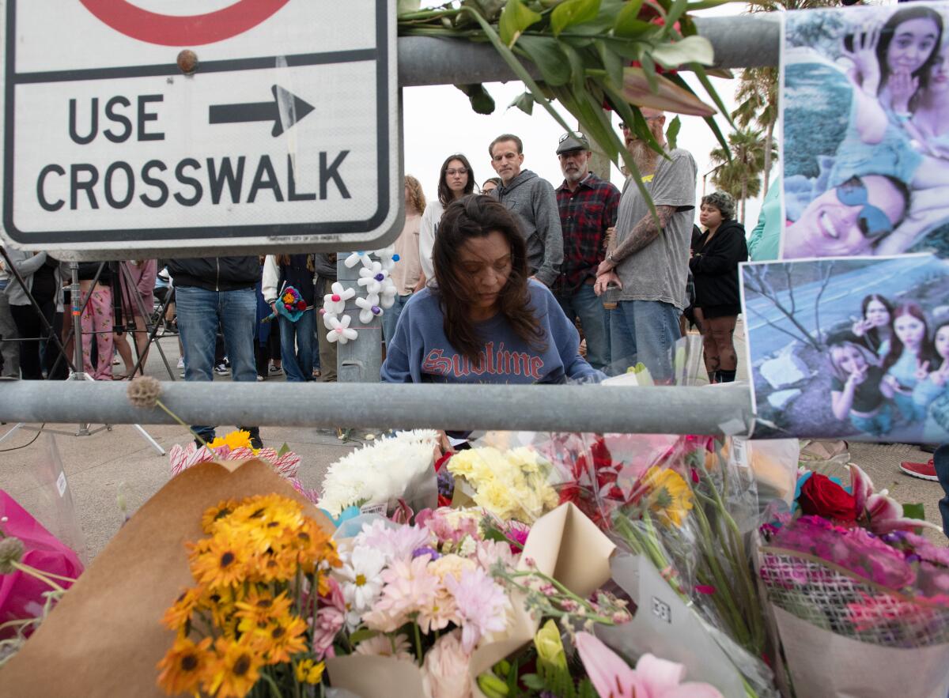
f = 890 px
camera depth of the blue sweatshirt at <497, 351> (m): 2.28
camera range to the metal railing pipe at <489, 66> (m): 1.19
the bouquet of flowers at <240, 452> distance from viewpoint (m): 1.53
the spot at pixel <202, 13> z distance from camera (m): 1.21
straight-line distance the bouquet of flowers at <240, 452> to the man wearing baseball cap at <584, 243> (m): 2.54
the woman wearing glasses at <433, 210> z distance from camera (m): 4.25
